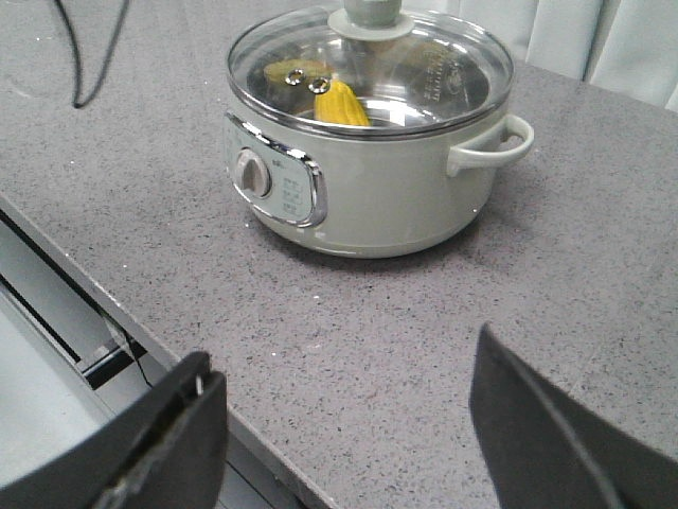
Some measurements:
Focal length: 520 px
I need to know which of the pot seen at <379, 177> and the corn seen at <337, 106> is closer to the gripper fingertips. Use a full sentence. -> Measured against the pot seen at <379, 177> and the corn seen at <337, 106>, the gripper tips sit closer to the pot.
